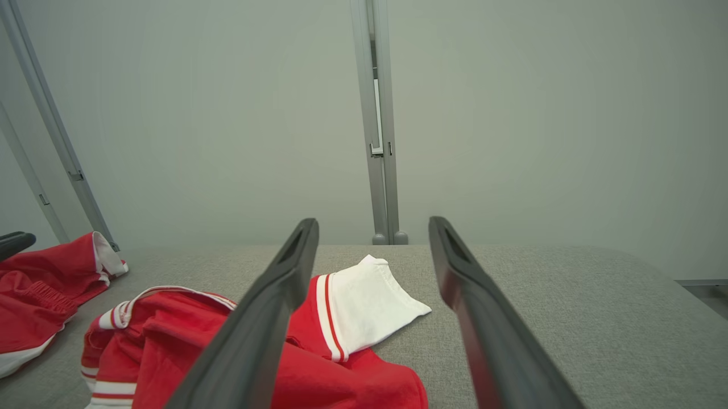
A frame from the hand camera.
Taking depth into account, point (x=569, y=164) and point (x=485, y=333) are 64.9 centimetres apart.
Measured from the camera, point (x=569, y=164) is 57.1 centimetres away.
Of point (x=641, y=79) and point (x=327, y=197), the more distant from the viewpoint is point (x=327, y=197).
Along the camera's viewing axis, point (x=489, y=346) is 6.3 centimetres out.
